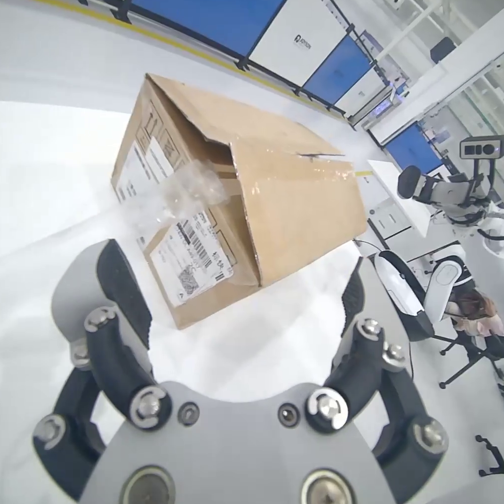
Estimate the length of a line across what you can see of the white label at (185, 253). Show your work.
Physical span ≈ 7.3 cm
Opposite edges: (172, 226), (204, 291)
Span in pixels = √((204 - 172)² + (291 - 226)²) = 72 px
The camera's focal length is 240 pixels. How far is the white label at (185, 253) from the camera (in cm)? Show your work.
Depth = focal length × physical span / span in pixels = 240 × 7.3 / 72 = 24.3 cm
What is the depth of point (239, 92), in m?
2.429
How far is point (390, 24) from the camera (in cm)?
404.2
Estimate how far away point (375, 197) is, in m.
3.329
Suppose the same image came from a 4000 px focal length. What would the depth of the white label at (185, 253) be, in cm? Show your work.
Depth = focal length × physical span / span in pixels = 4000 × 7.3 / 72 = 405.6 cm
